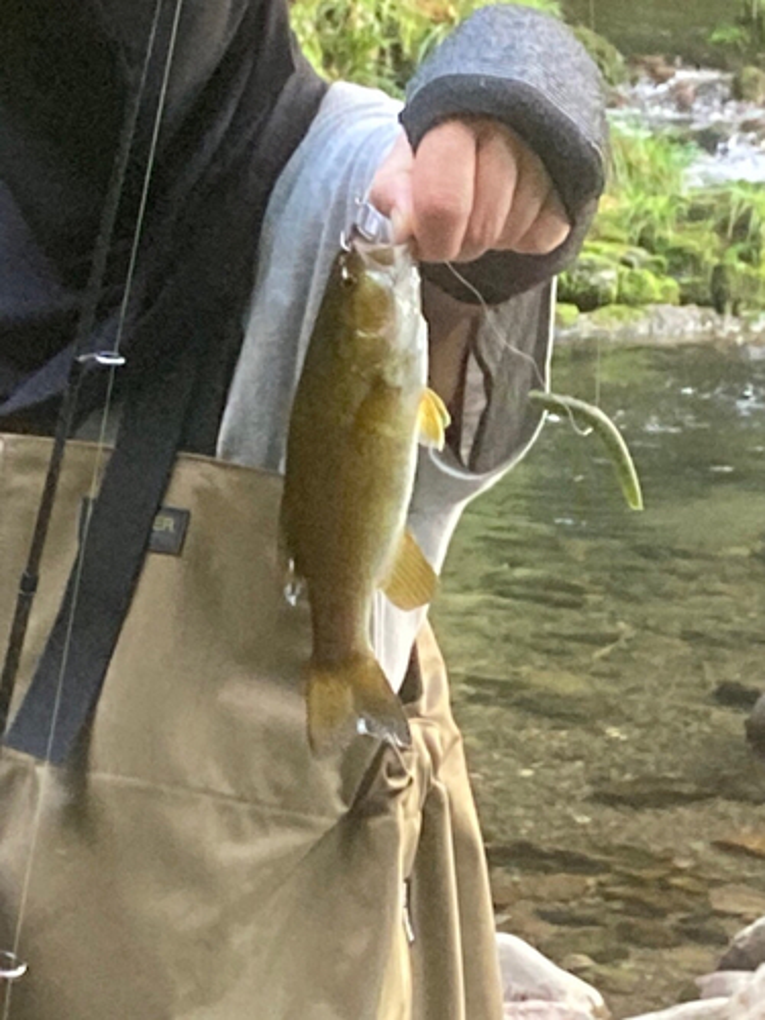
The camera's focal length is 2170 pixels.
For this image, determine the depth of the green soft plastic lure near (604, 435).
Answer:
The camera is 1.11 meters from the green soft plastic lure near (604, 435).
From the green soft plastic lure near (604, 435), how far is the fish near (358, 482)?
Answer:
0.25 meters
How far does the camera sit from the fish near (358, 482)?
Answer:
It's 0.90 meters away.
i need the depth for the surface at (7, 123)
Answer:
About 1.05 meters from the camera.
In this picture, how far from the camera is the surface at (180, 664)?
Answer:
The surface at (180, 664) sits about 1.06 meters away.
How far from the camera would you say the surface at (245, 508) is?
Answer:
Approximately 1.05 meters.
